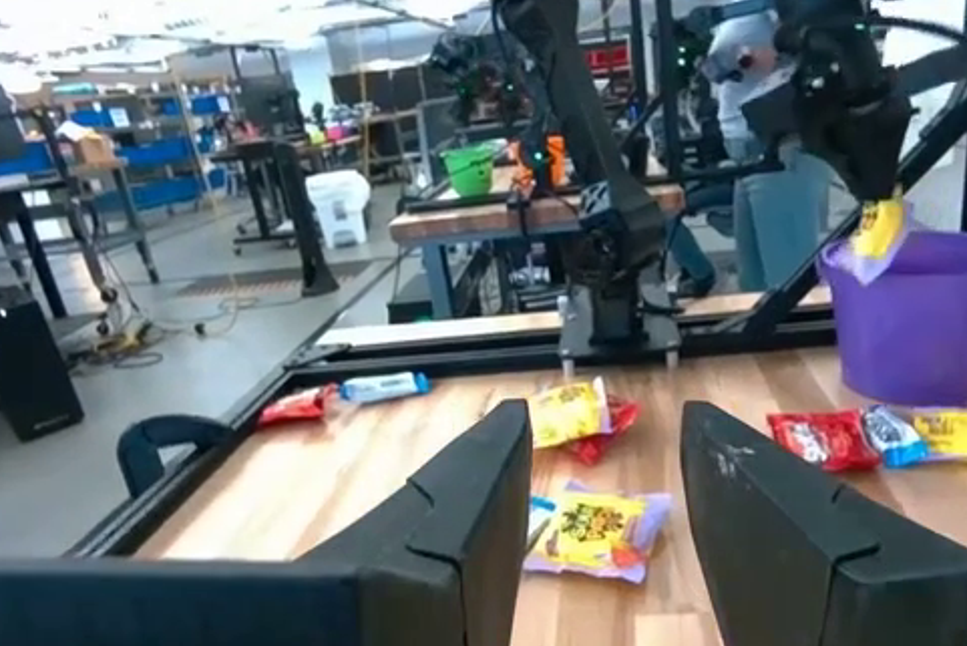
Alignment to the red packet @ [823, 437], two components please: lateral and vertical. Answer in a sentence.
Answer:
Pointing the fingers straight at the red packet @ [823, 437] calls for a shift of 7.5 inches right and 7.6 inches down.
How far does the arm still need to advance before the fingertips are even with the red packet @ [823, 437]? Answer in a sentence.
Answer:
Along where the gripper points, the separation between its tips and the red packet @ [823, 437] is 13.1 inches.
